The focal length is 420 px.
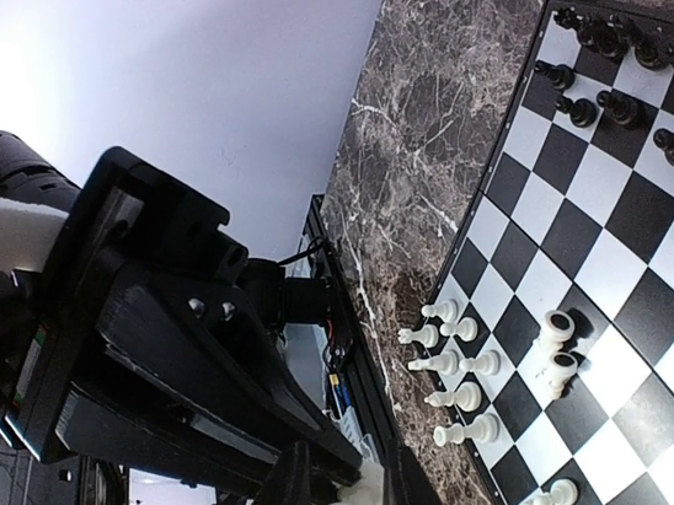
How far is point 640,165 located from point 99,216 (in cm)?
21.0

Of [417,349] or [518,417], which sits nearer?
[518,417]

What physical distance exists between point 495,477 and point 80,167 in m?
0.676

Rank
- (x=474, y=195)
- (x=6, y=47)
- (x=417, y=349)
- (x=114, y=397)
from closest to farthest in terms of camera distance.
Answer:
(x=114, y=397) → (x=474, y=195) → (x=417, y=349) → (x=6, y=47)

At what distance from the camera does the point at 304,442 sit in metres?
0.097

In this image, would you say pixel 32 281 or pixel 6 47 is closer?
pixel 32 281

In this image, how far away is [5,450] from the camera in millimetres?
2993

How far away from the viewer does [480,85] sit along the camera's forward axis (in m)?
0.297

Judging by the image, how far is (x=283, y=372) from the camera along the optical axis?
5.12 inches

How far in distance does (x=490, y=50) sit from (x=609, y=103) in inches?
6.38

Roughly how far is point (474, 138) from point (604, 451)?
235 mm

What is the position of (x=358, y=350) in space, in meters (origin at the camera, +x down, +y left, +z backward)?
(0.115, -0.025, -0.486)

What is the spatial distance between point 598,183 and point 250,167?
0.557m

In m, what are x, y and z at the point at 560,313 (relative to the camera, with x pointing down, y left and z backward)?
(0.031, -0.112, -0.190)

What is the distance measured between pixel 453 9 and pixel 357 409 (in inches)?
17.23

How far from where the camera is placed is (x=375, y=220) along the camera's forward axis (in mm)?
467

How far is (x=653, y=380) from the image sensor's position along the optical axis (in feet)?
0.454

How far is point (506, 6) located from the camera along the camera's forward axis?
26.4cm

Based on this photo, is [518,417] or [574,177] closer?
[574,177]

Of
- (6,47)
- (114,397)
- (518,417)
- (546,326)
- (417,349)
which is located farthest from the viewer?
(6,47)

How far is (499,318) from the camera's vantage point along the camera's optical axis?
0.241 meters

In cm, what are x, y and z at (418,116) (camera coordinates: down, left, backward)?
(-13.3, -7.9, -39.0)

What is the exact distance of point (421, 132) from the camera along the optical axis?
0.382 meters
